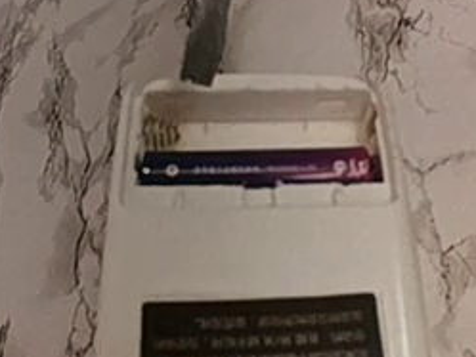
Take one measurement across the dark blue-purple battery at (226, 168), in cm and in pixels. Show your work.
Actual size ≈ 4.4 cm
Endpoints: (138, 170), (379, 165)
Apparent size = √((379 - 138)² + (170 - 165)²) = 241 px
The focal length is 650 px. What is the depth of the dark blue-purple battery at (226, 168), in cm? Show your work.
Distance from the camera = focal length × actual size / apparent size = 650 × 4.4 / 241 = 11.9 cm
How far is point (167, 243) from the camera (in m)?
0.10
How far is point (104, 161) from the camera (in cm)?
35.5
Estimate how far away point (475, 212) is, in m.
0.28
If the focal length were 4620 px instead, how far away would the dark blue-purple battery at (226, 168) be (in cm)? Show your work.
Distance from the camera = focal length × actual size / apparent size = 4620 × 4.4 / 241 = 84.3 cm
